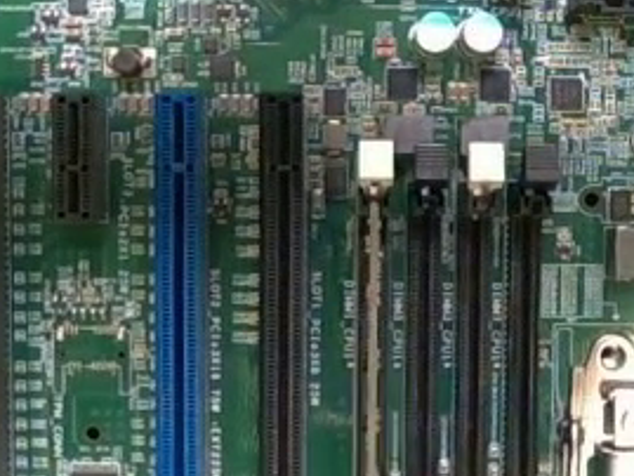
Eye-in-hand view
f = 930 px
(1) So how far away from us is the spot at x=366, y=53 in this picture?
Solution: Looks like 19.0 cm.
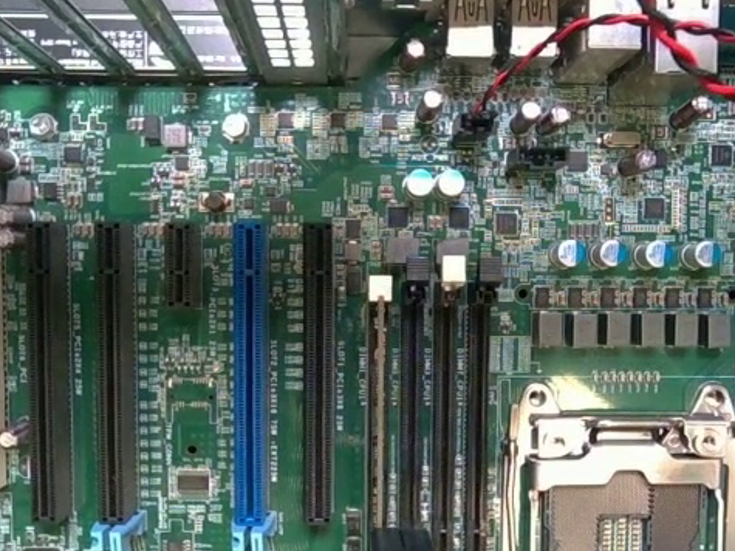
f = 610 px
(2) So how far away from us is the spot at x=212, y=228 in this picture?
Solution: Looks like 18.8 cm.
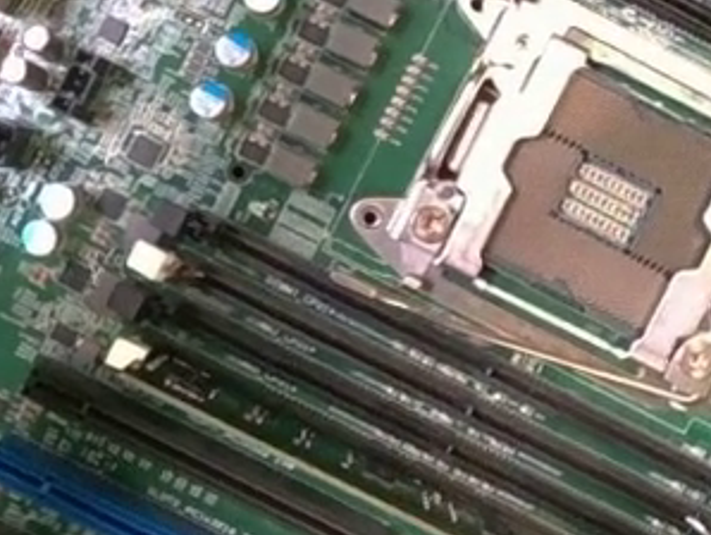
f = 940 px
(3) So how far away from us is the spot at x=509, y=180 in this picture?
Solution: Looks like 21.8 cm.
